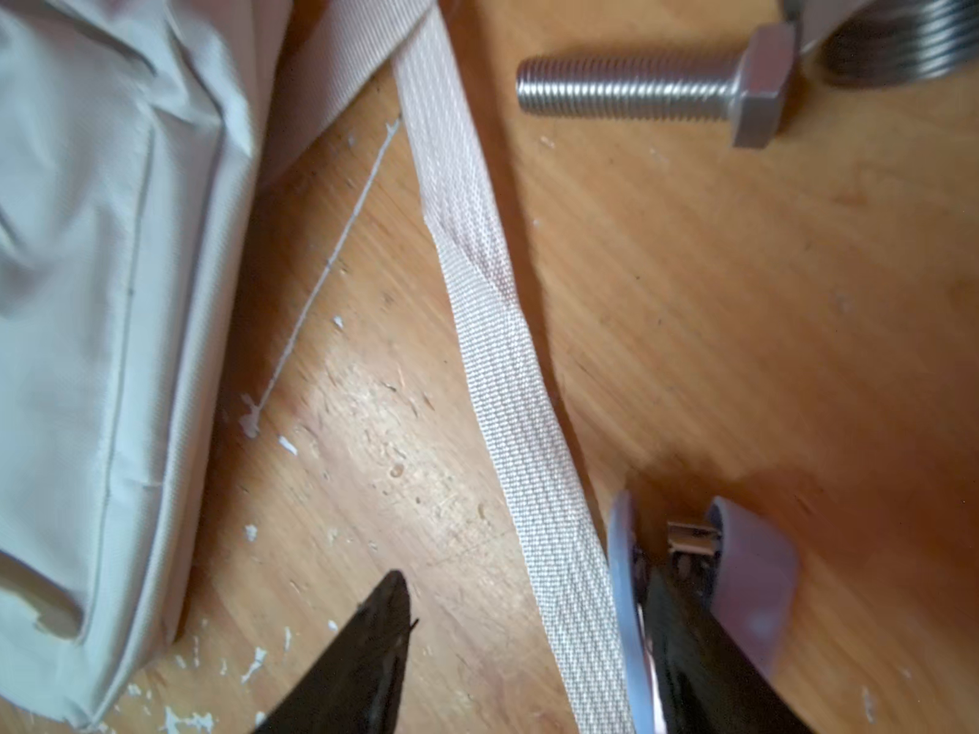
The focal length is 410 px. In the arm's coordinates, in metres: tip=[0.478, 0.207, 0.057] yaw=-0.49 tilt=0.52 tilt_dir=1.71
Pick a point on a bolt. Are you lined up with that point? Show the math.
Bolt: at (733, 87)
Where the gripper would land: (561, 522)
Error right in the image ≈ 0.043 m
Error up in the image ≈ 0.104 m
Image right, in the arm's axes = (cos(yaw), sin(yaw)) = (cos(-0.49), sin(-0.49)) = (0.882, -0.471)
Image up, in the arm's axes = (-sin(yaw), cos(yaw)) = (0.471, 0.882)
Move = error right × image right + error up × image up = 0.043 × (0.882, -0.471) + 0.104 × (0.471, 0.882) = (0.087, 0.071) m
Target = tip + move = (0.478, 0.207) + (0.087, 0.071) = (0.565, 0.278) m
Length of the move = √(0.087² + 0.071²) = 0.112 m
Lined up (within 0.02 m)? 0.112 ≥ 0.02, so no
